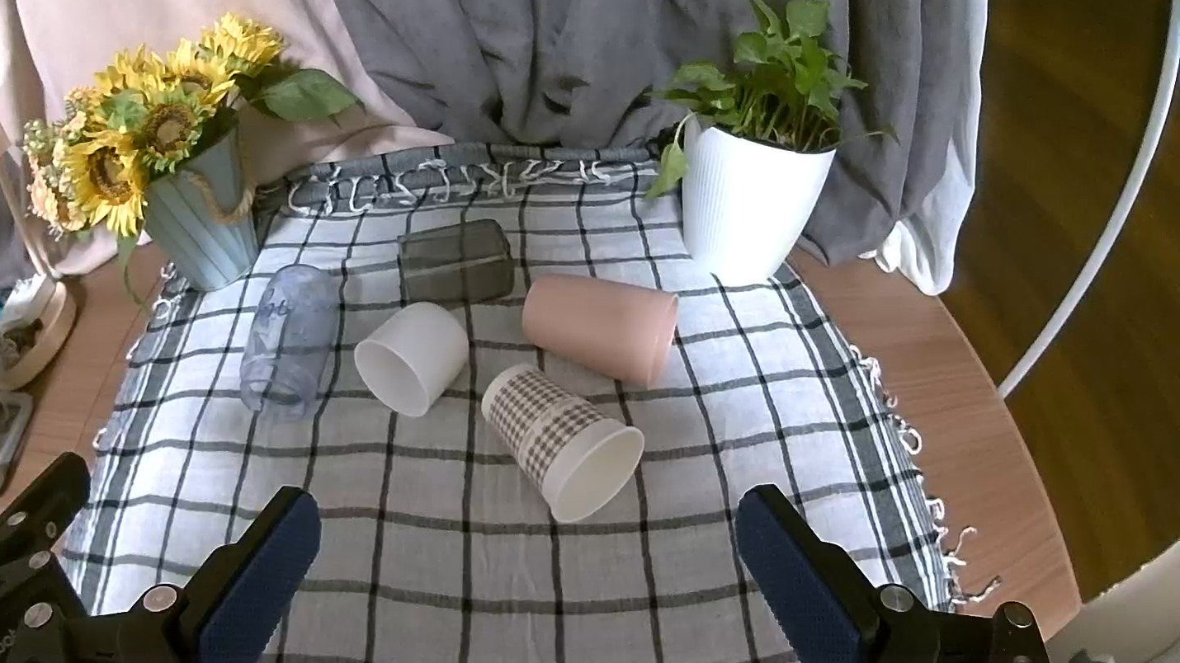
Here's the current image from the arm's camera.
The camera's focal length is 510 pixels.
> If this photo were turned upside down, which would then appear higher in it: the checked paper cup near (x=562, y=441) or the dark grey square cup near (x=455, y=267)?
the checked paper cup
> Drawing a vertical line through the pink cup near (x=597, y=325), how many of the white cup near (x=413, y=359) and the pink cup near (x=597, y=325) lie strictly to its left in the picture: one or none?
one
